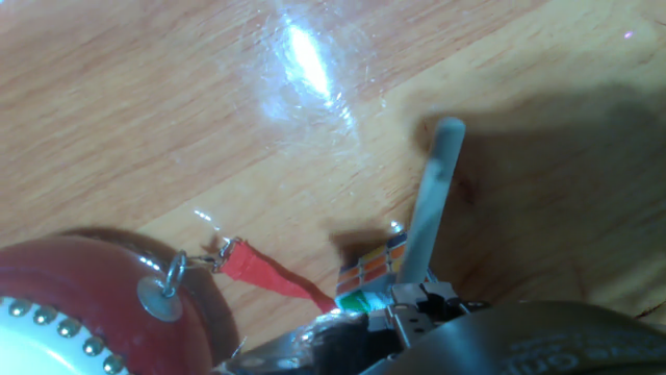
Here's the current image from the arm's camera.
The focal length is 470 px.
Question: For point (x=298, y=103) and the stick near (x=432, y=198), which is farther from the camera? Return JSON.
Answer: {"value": "point (x=298, y=103)"}

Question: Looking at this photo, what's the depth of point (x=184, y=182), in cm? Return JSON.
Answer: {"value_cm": 31.5}

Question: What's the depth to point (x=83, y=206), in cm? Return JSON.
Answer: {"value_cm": 32.2}

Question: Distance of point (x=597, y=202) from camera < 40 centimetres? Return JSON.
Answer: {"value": true}

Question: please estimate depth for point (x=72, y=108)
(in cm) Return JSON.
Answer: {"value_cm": 30.8}

